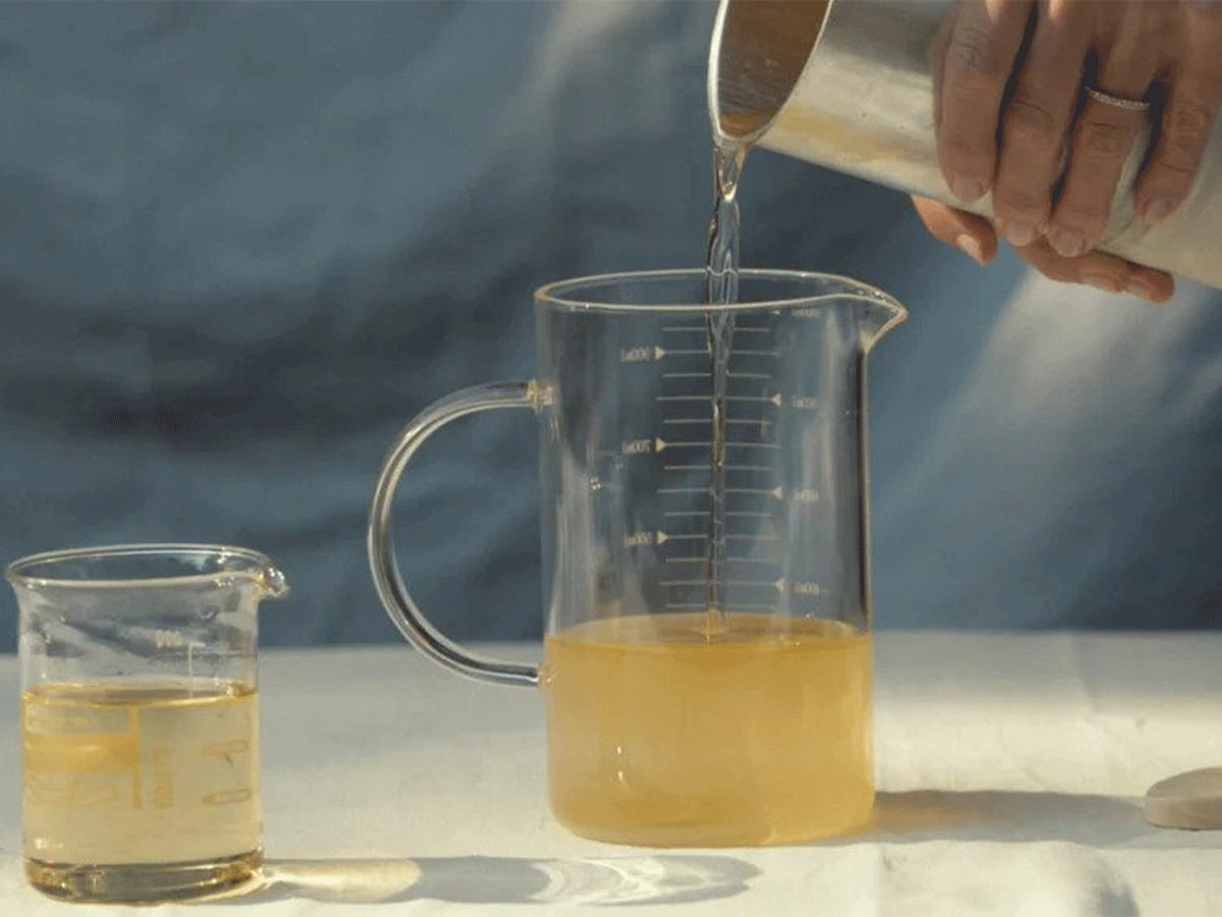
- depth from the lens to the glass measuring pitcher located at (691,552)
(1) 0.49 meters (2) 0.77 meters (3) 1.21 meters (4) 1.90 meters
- 3
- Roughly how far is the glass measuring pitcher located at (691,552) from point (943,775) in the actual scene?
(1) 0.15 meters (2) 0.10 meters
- 1
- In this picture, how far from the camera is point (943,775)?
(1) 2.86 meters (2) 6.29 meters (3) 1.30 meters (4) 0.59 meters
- 3
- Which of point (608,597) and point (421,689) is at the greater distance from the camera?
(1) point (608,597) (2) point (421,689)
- 2
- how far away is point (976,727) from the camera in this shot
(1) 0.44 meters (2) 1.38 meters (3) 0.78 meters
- 2
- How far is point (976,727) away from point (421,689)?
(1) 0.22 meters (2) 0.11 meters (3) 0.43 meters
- 1
